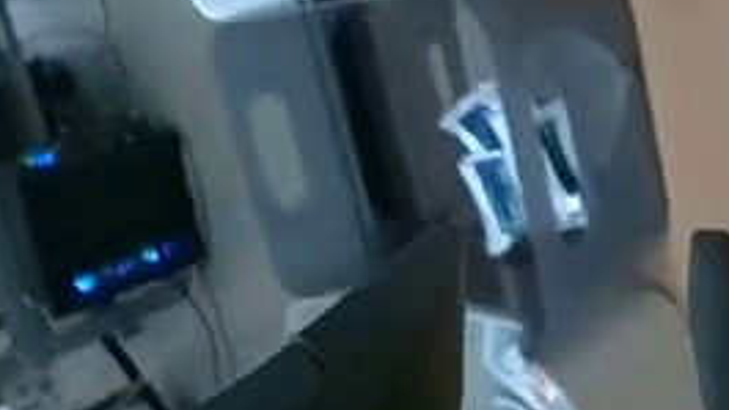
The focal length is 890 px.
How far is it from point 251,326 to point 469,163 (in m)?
2.51

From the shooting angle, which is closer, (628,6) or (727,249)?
(727,249)

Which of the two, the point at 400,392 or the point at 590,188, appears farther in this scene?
the point at 590,188

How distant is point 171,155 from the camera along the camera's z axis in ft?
9.44

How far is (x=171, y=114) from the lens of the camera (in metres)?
2.80

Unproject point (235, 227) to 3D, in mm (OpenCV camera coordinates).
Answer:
(-365, 58, 2715)

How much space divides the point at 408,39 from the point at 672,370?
0.20m

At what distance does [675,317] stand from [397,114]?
0.18m

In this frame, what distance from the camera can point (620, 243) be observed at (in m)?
0.33

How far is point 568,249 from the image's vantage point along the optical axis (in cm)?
30.6

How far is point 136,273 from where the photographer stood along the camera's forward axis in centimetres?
286.8

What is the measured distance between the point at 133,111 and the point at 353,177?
2.67m

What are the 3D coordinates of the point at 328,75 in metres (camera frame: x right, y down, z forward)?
(-0.017, -0.066, 0.459)

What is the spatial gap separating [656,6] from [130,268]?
2673 millimetres

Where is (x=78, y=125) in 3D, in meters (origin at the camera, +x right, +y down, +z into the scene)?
(-0.921, -0.270, 3.090)

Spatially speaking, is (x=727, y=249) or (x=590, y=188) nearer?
(x=727, y=249)

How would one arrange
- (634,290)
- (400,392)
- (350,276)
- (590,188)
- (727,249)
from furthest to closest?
(350,276)
(634,290)
(590,188)
(727,249)
(400,392)

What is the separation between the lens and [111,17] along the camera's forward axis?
9.611 ft

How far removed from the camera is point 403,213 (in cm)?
48.6

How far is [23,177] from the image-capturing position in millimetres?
2655

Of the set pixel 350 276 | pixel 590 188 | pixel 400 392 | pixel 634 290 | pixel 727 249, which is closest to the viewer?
pixel 400 392

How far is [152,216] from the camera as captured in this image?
2.87m

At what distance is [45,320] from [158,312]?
536 millimetres
